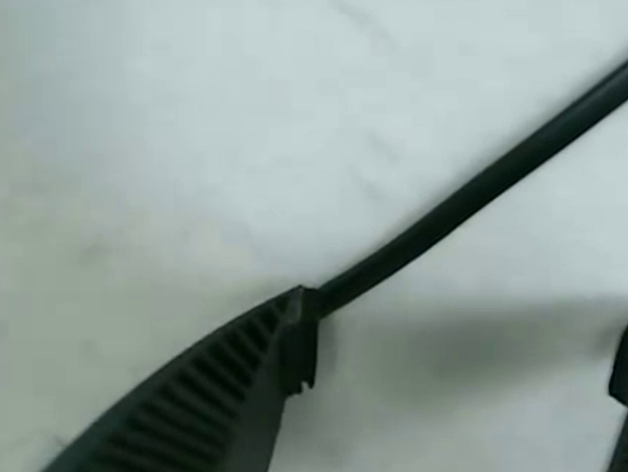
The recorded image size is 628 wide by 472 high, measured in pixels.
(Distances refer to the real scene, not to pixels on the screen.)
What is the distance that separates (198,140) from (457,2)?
0.055m

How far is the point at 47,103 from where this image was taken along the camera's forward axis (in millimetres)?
131

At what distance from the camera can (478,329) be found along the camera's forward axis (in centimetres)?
14.2

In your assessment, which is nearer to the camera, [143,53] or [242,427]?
[242,427]

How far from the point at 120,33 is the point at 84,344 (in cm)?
7.1

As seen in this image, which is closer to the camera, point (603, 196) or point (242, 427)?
point (242, 427)

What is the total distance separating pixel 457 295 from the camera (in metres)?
0.139

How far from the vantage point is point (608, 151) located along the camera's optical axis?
123 mm

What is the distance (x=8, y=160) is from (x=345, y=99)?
69 mm

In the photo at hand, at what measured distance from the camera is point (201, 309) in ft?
0.482

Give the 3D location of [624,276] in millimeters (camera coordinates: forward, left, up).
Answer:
(133, -63, -8)

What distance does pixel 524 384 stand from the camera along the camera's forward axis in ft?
0.481

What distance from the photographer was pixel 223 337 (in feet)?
0.375

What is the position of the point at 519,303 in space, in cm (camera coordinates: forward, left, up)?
(13.8, -4.3, -1.4)

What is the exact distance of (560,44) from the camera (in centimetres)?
11.6

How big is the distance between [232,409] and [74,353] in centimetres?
7.1

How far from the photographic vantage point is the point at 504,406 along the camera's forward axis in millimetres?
150

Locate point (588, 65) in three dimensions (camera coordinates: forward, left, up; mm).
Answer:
(117, -49, 31)

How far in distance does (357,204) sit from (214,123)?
32 millimetres

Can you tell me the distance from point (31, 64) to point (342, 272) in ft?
0.236
